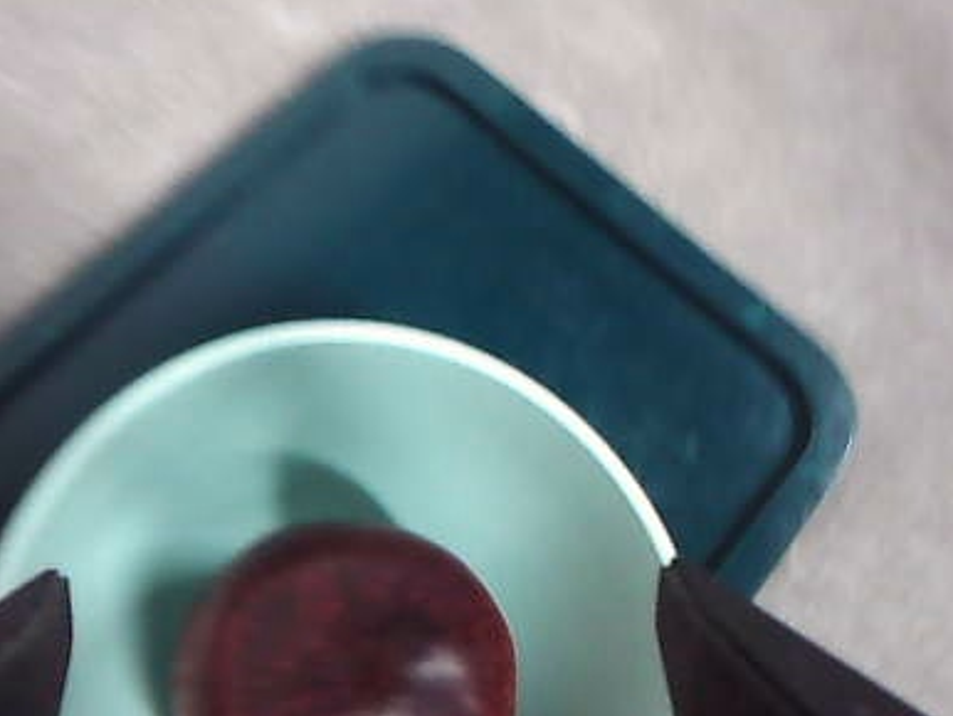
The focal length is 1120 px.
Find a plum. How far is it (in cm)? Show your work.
Location: (344, 695)
Opposite edges: (178, 696), (514, 696)
Span in pixels = 514 - 178 = 336 px
Real span ≈ 5.9 cm
Distance from the camera = focal length * real span / span in pixels = 1120 * 5.9 / 336 = 19.7 cm
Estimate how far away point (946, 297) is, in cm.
30.1
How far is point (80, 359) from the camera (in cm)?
25.6
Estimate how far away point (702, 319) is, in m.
0.282
